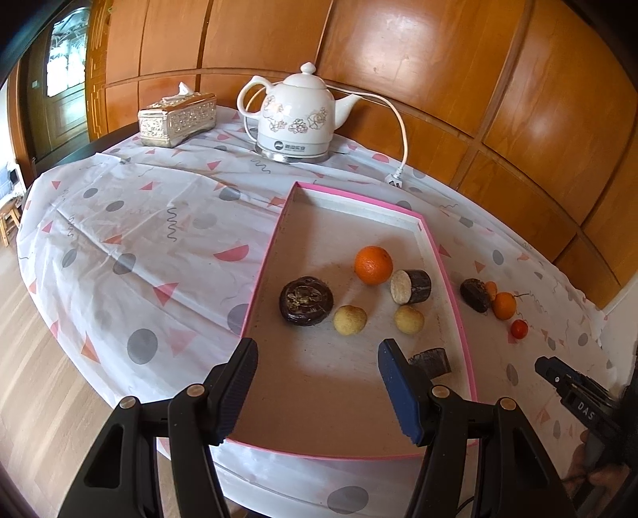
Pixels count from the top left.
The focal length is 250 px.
(1) Hey, how wide's the dark round fruit seen at 306,301? Round it.
Solution: ~4 cm
(2) Please estimate how far the pink-edged white tray seen at 318,398 lies from the dark round fruit seen at 306,301. Round it.
Solution: ~8 cm
(3) Could you work out the distance between the white teapot seen at 300,116 and the red fruit seen at 519,328? Round it.
Solution: ~48 cm
